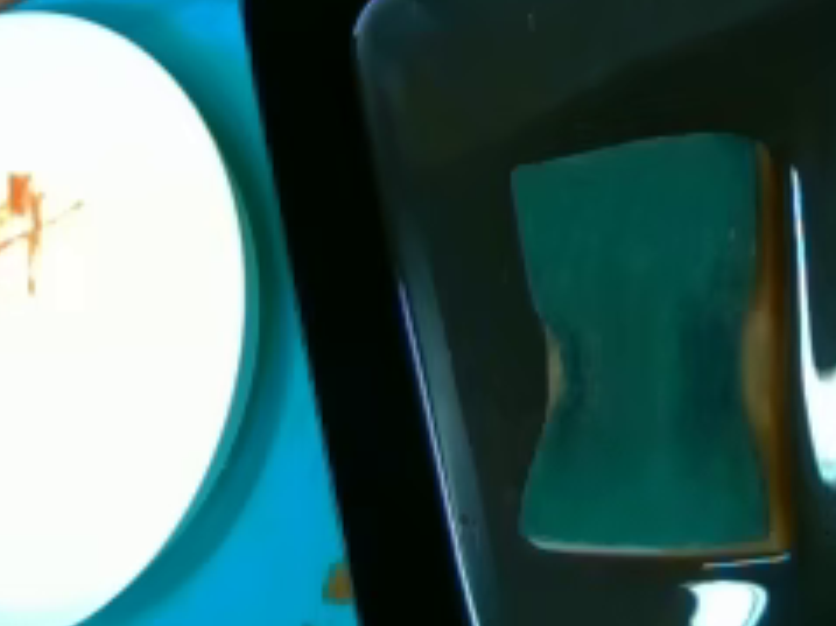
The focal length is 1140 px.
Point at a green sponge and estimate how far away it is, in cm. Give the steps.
Pixel: (652, 222)
Opposite edges: (648, 142), (657, 555)
Size in pixels = √((657 - 648)² + (555 - 142)²) = 413 px
Real size ≈ 9.1 cm
Depth = focal length · real size / size in pixels = 1140 · 9.1 / 413 = 25.1 cm
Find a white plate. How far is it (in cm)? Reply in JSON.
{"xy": [5, 306], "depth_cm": 35.1}
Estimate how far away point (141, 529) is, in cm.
32.3
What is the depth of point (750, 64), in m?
0.273
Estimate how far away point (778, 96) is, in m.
0.270
